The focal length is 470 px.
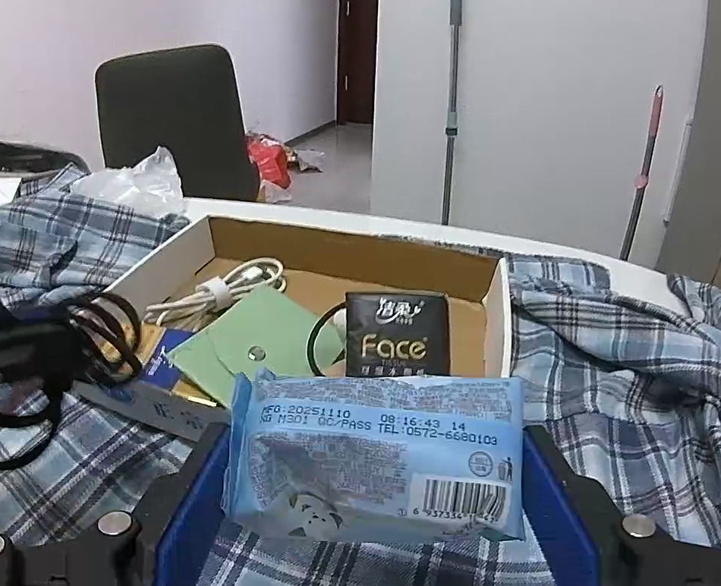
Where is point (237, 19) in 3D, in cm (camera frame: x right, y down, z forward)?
(-76.3, -169.6, 246.4)

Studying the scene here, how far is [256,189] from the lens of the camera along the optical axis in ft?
4.394

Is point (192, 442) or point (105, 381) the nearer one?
point (105, 381)

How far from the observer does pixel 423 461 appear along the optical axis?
0.097 meters

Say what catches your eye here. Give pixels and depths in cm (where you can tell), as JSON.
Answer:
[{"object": "blue plaid shirt", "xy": [638, 377], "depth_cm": 25.7}, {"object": "white cable", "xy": [229, 287]}, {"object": "green pouch", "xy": [252, 348], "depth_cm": 25.9}, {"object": "dark chair", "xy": [171, 121], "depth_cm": 100.4}, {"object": "box", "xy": [494, 324]}, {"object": "black tissue pack", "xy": [395, 344], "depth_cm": 20.9}]

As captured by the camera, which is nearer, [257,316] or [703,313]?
[257,316]

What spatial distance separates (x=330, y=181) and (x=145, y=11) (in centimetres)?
154.4

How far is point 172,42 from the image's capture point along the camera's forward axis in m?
2.025

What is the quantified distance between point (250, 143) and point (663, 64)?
2084mm

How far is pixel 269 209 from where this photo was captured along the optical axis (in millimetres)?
505

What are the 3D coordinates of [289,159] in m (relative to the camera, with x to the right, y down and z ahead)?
(-0.463, -0.868, 2.936)

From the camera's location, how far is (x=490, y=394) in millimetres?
109

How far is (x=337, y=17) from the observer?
3661 mm

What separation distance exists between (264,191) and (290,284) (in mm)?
2237

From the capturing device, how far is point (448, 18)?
115.5 centimetres

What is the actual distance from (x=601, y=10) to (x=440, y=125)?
1.988 feet

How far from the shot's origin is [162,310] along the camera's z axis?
0.282m

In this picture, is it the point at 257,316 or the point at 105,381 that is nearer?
the point at 105,381
